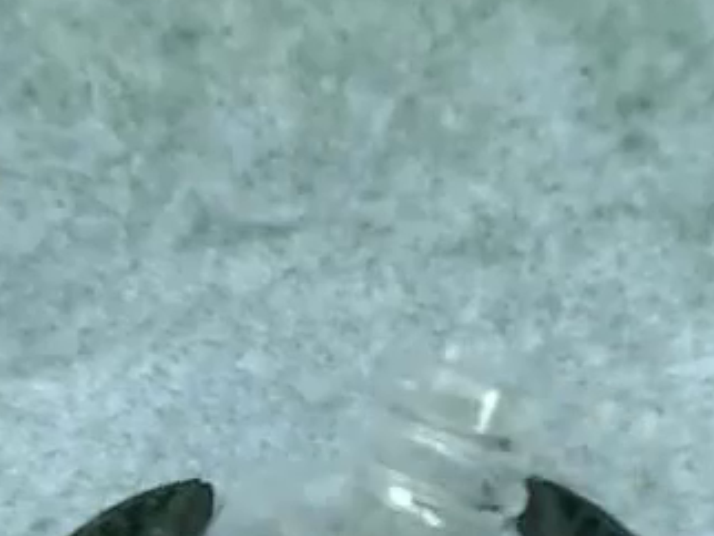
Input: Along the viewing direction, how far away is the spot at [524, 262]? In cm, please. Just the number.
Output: 11.6
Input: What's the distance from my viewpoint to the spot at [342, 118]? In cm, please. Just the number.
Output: 11.8
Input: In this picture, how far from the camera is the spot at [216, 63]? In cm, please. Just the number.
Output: 12.1
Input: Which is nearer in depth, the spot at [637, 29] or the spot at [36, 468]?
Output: spot at [637, 29]
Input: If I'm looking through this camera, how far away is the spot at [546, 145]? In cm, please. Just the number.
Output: 11.4
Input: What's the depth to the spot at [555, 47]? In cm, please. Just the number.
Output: 11.3
